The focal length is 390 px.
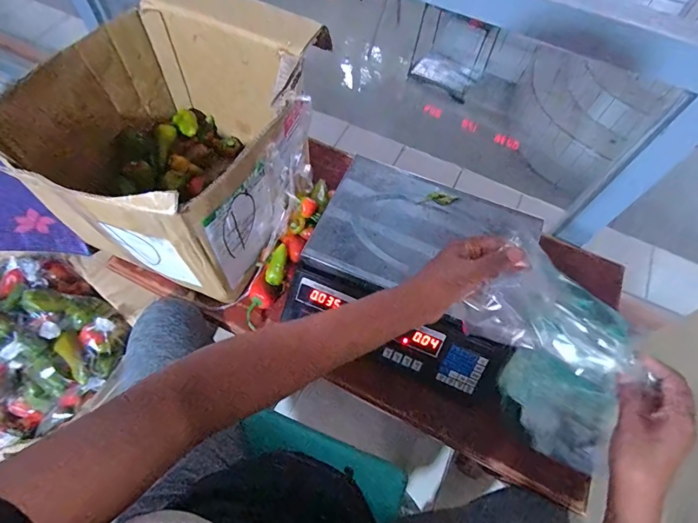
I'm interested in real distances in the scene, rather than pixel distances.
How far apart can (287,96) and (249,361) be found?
15.17 inches

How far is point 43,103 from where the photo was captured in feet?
1.814

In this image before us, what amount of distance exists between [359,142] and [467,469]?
99.8cm

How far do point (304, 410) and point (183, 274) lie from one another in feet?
1.859

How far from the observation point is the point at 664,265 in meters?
1.147

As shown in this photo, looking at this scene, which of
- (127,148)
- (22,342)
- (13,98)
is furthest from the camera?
(127,148)

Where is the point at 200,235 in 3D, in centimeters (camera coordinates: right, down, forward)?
(-18.9, -3.3, 49.8)

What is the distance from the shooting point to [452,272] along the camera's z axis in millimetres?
399

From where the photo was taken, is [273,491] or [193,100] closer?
[273,491]

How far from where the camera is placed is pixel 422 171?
1.269 m

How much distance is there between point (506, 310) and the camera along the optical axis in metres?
0.410

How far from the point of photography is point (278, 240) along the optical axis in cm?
65.3

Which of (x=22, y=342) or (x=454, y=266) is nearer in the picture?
(x=454, y=266)

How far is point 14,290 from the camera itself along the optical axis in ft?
2.349

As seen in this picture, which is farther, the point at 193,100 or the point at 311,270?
the point at 193,100

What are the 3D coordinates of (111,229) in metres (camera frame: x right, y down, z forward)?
(-0.316, -0.043, 0.518)

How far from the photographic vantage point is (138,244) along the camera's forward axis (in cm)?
56.0

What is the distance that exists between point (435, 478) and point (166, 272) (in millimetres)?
773

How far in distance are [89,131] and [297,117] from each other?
13.91 inches

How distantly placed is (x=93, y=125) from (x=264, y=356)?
1.818ft

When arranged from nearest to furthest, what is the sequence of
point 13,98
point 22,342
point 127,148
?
1. point 13,98
2. point 22,342
3. point 127,148

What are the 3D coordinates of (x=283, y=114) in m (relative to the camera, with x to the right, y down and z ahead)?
(-0.092, -0.208, 0.552)

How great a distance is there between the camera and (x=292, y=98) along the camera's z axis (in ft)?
1.823
